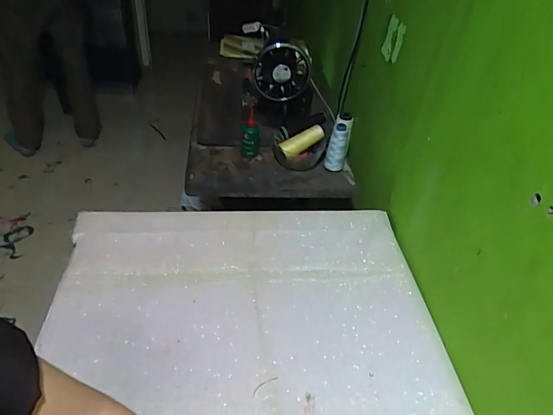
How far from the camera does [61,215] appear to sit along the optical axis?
1754 millimetres

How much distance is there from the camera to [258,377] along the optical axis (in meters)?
0.560

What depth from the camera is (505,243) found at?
49.7 cm

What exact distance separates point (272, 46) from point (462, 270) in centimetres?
57.2

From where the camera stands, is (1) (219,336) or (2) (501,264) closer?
(2) (501,264)

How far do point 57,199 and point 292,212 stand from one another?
4.770 feet

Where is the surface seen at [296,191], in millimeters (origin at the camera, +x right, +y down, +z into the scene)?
(44, -35, 895)

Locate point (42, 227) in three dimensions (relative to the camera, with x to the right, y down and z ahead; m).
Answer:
(-0.985, 0.083, 1.690)

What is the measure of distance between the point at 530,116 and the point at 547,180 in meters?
0.077

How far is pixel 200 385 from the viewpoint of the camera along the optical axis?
54.2 cm

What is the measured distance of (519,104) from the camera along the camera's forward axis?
0.459m

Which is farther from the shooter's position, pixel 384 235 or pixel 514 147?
pixel 384 235

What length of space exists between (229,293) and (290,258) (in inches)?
5.05

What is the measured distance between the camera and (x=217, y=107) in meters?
1.173

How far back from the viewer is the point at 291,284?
0.694 metres

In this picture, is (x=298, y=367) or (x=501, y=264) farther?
(x=298, y=367)

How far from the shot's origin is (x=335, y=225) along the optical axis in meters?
0.792

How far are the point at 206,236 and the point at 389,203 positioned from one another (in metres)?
0.379

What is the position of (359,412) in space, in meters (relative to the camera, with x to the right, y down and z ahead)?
(0.112, 0.276, 0.539)

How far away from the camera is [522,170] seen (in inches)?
18.20

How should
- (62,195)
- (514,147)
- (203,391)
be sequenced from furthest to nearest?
(62,195) → (203,391) → (514,147)

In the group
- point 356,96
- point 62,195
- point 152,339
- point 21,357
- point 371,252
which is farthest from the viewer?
point 62,195

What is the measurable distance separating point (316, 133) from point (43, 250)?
4.173ft
